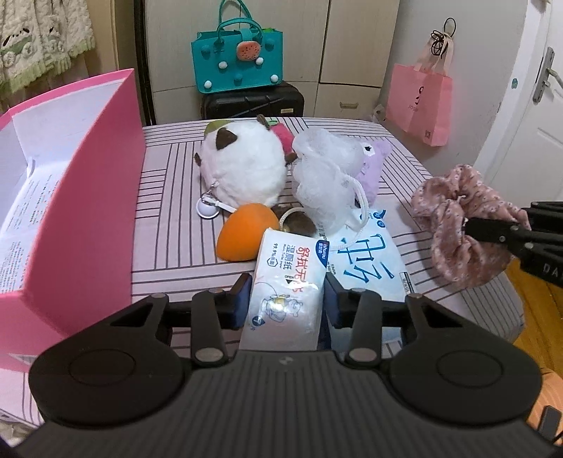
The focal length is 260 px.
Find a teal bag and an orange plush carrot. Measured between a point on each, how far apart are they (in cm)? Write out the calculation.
Teal bag: pixel (245, 57), depth ≈ 68.7 cm
Orange plush carrot: pixel (241, 234), depth ≈ 18.0 cm
Gap across the image ≈ 50.4 cm
Depth gap = 68.7 - 18.0 = 50.7 cm
Distance = √(gap across the image² + depth gap²) = √(50.4² + 50.7²) = 71.5 cm
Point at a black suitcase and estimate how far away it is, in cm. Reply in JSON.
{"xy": [280, 99], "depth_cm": 80.3}
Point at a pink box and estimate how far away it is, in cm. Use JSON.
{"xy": [73, 143], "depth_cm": 24.1}
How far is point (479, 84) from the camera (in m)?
0.565
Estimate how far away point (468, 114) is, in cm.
64.0
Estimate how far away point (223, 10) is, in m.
0.686
